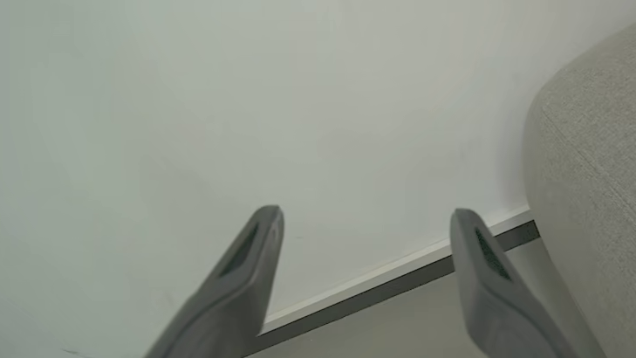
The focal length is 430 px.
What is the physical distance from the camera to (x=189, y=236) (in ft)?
2.320

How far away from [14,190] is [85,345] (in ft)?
1.186

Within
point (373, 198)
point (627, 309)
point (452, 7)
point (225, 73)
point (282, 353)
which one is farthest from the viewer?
point (282, 353)

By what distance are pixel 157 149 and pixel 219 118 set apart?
0.106 meters

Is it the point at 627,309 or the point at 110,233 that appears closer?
the point at 627,309

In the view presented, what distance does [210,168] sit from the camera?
640 millimetres

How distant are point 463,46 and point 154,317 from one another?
708 millimetres

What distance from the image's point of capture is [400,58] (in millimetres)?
533

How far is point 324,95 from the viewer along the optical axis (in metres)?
0.567

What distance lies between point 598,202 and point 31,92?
0.671m

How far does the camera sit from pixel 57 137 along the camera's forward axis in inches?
24.89

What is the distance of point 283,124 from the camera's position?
0.593 metres

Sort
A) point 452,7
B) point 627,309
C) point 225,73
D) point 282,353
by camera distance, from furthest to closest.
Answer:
point 282,353 > point 225,73 > point 452,7 > point 627,309

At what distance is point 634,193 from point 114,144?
622 millimetres

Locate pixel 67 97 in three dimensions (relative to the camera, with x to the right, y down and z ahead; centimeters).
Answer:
(-32.9, -10.7, 59.9)

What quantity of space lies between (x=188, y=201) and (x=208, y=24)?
0.268 metres

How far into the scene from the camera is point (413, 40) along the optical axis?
0.521m

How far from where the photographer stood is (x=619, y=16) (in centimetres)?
48.0

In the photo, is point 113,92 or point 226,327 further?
point 113,92

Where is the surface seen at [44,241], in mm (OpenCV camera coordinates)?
(-446, 103, 736)

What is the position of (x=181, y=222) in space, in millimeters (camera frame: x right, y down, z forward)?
(-215, 69, 695)

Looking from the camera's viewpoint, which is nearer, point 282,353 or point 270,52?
point 270,52

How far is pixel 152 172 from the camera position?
650mm
